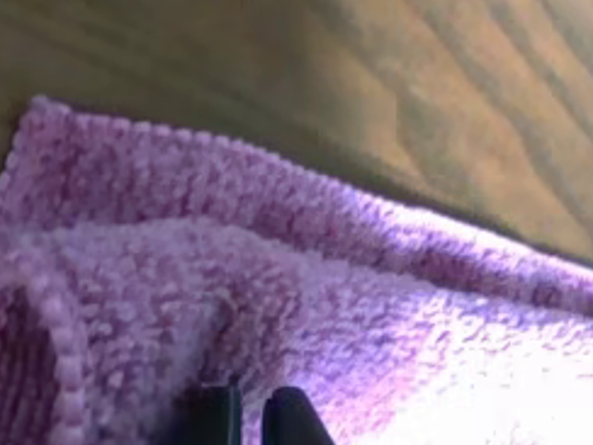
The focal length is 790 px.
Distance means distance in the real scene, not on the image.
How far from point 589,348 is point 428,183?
2.96 inches

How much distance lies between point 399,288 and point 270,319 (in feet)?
0.118

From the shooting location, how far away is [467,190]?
0.165m

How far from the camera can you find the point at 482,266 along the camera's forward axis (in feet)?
0.555

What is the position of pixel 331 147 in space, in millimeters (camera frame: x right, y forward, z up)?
(6, 133, 13)

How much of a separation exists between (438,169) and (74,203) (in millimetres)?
80

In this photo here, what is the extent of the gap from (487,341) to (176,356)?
0.085 m

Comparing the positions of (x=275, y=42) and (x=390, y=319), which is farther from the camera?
(x=390, y=319)

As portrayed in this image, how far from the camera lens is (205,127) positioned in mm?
113

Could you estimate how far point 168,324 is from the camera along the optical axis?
9.9cm

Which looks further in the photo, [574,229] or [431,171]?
[574,229]

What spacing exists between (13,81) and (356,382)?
7.6 centimetres

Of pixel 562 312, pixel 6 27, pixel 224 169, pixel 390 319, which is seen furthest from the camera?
pixel 562 312

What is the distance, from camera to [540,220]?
189 millimetres

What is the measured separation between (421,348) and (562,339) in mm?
56

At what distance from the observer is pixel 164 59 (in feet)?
0.347

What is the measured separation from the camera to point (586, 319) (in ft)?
0.655

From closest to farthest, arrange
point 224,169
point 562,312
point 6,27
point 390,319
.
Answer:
1. point 6,27
2. point 224,169
3. point 390,319
4. point 562,312

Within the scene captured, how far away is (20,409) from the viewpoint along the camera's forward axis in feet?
0.307

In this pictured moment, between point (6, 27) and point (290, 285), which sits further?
point (290, 285)

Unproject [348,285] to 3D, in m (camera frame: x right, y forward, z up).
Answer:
(0.008, 0.133, -0.010)

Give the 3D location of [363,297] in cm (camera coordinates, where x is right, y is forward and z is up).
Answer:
(1.1, 13.5, -1.2)

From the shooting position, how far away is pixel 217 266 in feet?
0.358
